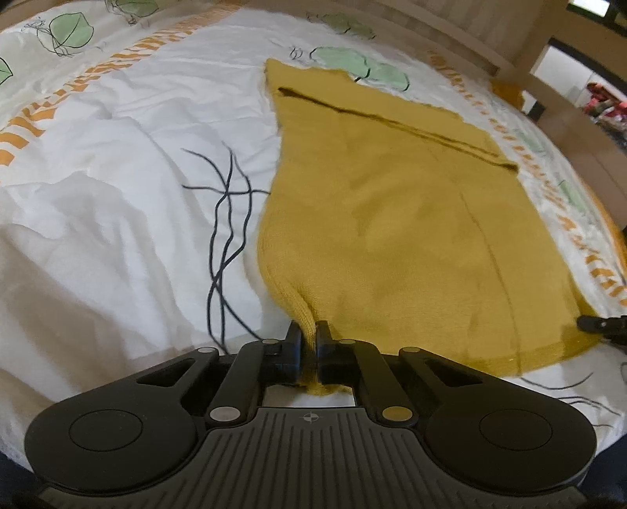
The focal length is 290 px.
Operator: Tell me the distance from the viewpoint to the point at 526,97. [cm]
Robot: 95.4 cm
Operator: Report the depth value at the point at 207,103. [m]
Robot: 0.258 m
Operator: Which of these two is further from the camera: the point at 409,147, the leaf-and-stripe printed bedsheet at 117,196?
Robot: The point at 409,147
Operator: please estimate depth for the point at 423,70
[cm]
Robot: 73.2 cm
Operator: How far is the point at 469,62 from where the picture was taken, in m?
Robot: 1.037 m
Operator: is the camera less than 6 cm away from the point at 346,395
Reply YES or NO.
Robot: NO
